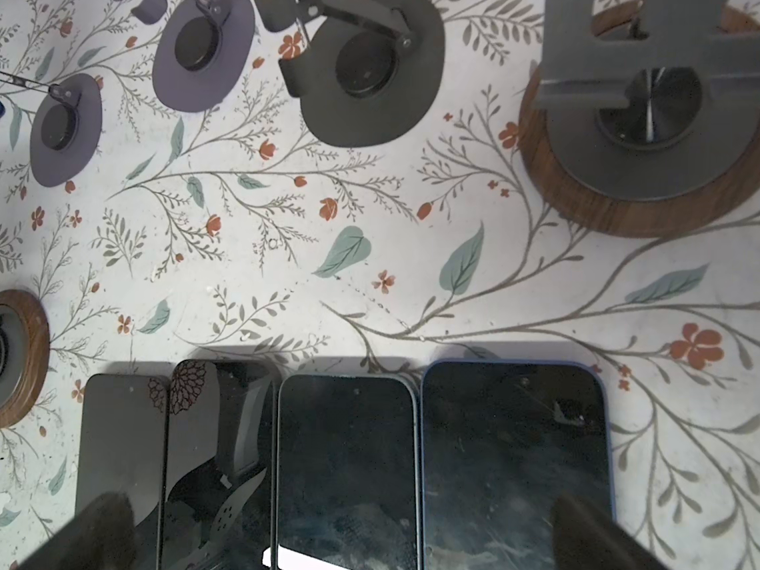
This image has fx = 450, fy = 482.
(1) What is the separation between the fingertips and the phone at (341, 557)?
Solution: ~12.9 cm
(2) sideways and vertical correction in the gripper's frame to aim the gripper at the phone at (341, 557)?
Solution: left: 0.1 cm, then down: 11.2 cm
